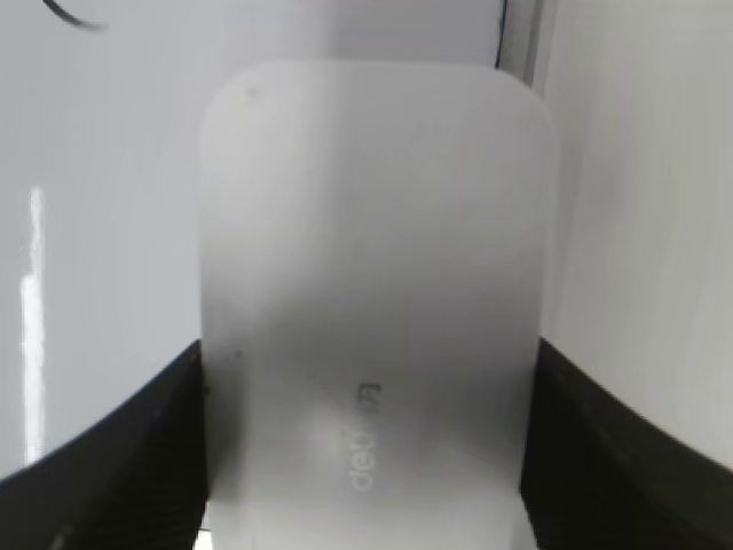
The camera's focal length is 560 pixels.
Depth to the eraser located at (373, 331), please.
101 mm.
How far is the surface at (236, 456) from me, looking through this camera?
107 mm.
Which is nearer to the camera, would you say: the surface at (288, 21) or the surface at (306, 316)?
The surface at (306, 316).
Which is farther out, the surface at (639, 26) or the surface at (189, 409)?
The surface at (639, 26).
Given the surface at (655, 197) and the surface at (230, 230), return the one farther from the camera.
The surface at (655, 197).
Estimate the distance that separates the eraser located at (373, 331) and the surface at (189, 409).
34 mm.
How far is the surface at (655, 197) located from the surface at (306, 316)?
162 mm.
